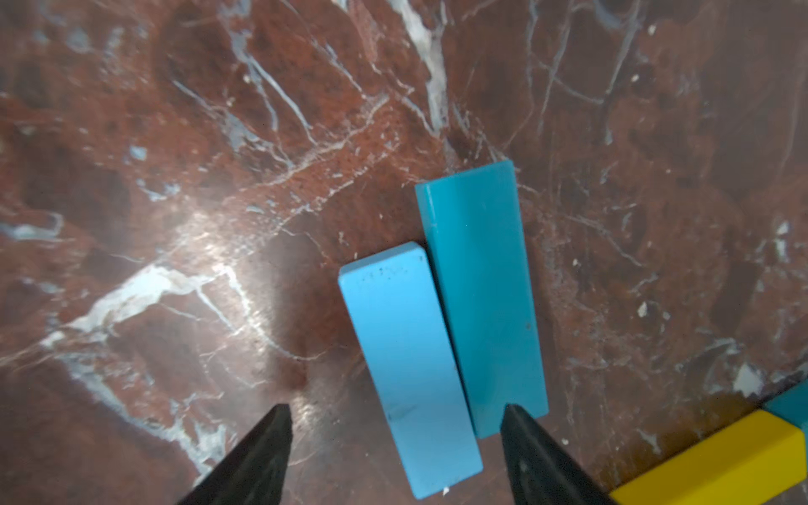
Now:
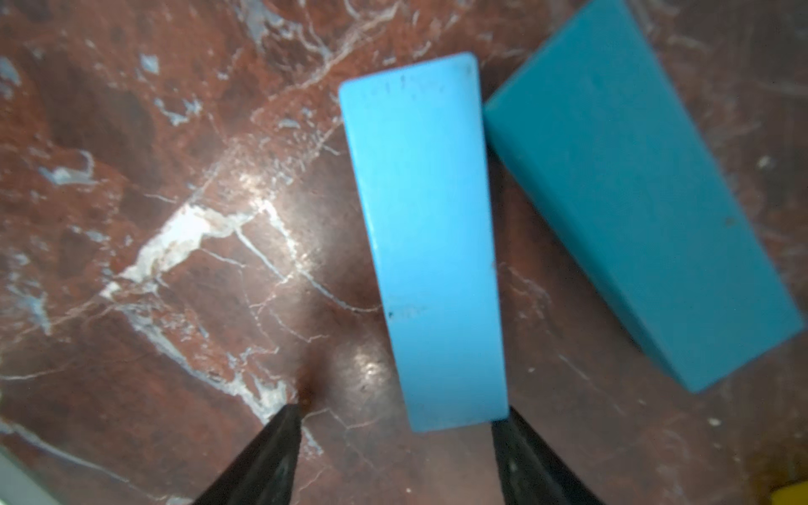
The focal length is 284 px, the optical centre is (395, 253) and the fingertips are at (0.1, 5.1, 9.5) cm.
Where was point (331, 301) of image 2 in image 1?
[276, 350]
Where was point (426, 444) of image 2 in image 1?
[353, 474]
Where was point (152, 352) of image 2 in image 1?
[87, 400]
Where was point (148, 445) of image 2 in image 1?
[60, 502]
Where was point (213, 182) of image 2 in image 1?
[180, 248]
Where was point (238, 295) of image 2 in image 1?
[190, 345]
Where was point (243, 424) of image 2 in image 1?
[176, 471]
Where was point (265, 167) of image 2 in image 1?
[230, 240]
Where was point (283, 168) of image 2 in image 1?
[246, 242]
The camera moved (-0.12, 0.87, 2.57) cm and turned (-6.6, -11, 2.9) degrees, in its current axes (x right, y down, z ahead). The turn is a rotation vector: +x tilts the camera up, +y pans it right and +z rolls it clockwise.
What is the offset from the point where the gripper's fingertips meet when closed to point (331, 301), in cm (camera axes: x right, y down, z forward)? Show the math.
Match in image 1: (276, 350)
Lens distortion: small, but non-square pixels can throw off triangulation
Depth by eye ≈ 8.8 cm
Right of the camera = (x - centre x) * depth / focal length = (331 - 395) * 8.8 / 284 = -2.0 cm
Down from the camera = (y - centre y) * depth / focal length = (301 - 253) * 8.8 / 284 = 1.5 cm
Offset = (right, down, depth) - fingertips = (-2.0, 1.5, 8.8) - (0.1, 5.1, 9.5) = (-2.1, -3.6, -0.7) cm
Would closing now pinch that exact spot? no
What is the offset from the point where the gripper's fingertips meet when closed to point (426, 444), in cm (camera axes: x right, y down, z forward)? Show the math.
Match in image 1: (353, 474)
Lens distortion: small
Corrected for the turn = (353, 474) rotated by (6.6, 11, -2.9) degrees = (418, 425)
Disparity in y = 425 - 444 = -19 px
Pixels from centre = 425 - 253 = 172 px
Depth = (focal length * move down - pixels from centre * move ahead) / disparity = (284 * 0.87 - 172 * 2.57) / (-19) = (247.08 - 442.04) / (-19) = -194.96 / (-19) = 10.3 cm
Right of the camera ≈ 1.1 cm
Down from the camera ≈ 6.5 cm
Offset = (right, down, depth) - fingertips = (1.1, 6.5, 10.3) - (0.1, 5.1, 9.5) = (1.0, 1.4, 0.8) cm
Would closing now pinch that exact spot? maybe
